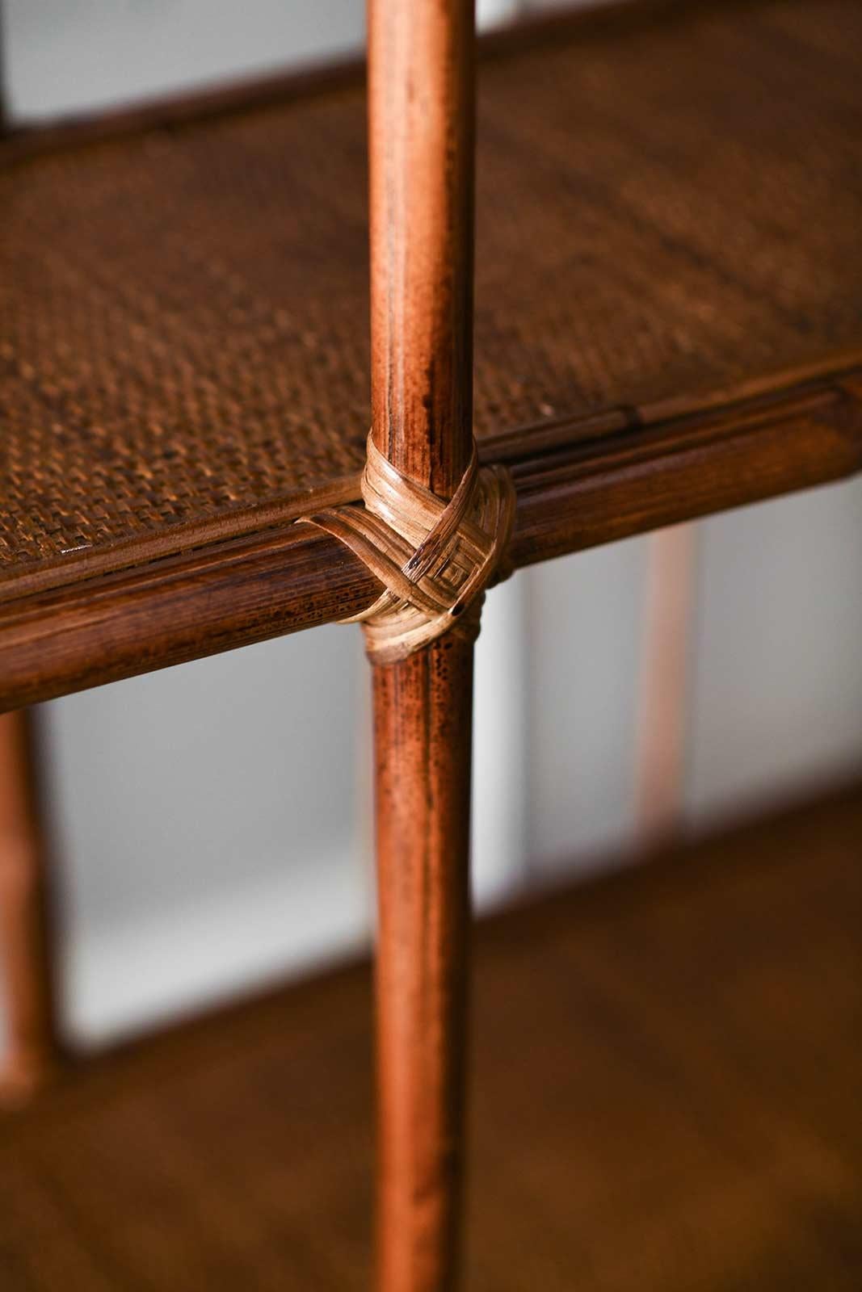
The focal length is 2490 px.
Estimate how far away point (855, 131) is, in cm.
79.3
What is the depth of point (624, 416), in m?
0.659
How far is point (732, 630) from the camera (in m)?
1.310
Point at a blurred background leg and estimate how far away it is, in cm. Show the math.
Position in the image: (665, 685)
Edge pixels: (652, 848), (674, 527)
Span in pixels = sqrt((674 - 652)**2 + (848 - 527)**2) = 322 px
Actual span ~ 16.6 cm
Distance = focal length * actual span / span in pixels = 2490 * 16.6 / 322 = 128.4 cm
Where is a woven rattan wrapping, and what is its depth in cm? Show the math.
Position in the image: (424, 552)
Edge pixels: (388, 663), (473, 446)
Span in pixels = sqrt((473 - 388)**2 + (663 - 446)**2) = 233 px
Actual span ~ 5.8 cm
Distance = focal length * actual span / span in pixels = 2490 * 5.8 / 233 = 62.0 cm
